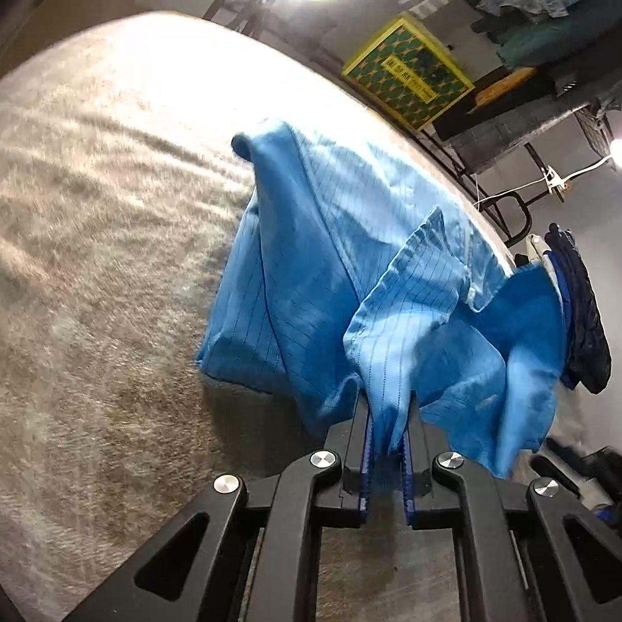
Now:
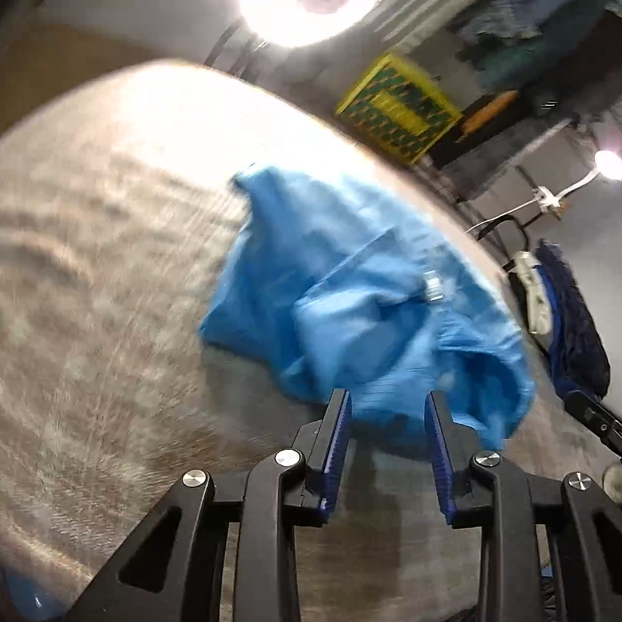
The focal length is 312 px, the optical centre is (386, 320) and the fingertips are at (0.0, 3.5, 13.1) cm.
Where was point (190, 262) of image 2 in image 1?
[180, 255]
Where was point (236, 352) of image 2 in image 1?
[248, 388]
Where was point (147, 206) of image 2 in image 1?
[123, 178]
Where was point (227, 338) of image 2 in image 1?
[236, 368]
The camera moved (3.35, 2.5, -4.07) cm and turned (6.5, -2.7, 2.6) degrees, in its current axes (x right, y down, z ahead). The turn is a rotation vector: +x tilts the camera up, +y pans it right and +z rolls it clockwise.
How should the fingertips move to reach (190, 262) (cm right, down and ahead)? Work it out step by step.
Same point in image 1: (180, 255)
Lens distortion: too large to triangulate
Depth by eye ~ 16.9 cm
Right of the camera ~ -12.6 cm
Down from the camera ~ -3.8 cm
From the fingertips = (right, down, depth) - fingertips = (-12.6, -3.8, 16.9) - (0.0, 3.5, 13.1) = (-12.6, -7.3, 3.8) cm
If I closed now, would that point be between the fingertips? no
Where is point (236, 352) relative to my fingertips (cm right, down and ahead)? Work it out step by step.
Same point in image 1: (248, 388)
Lens distortion: noticeable, but triangulation still works here
Without the rotation = (248, 388) rotated by (-6.5, 2.7, -2.6) degrees = (265, 430)
Parallax in y = 430 - 352 = 78 px
Pixels from centre = 430 - 320 = 110 px
Depth = (focal length * move down - pixels from centre * move ahead) / parallax = (312 * 2.5 - 110 * (-4.07)) / 78 = (780 - (-447.7)) / 78 = 1227.7 / 78 = 15.7 cm
Right of the camera ~ -8.2 cm
Down from the camera ~ 1.8 cm
From the fingertips = (right, down, depth) - fingertips = (-8.2, 1.8, 15.7) - (0.0, 3.5, 13.1) = (-8.2, -1.7, 2.6) cm
If I closed now, would that point be between the fingertips? no
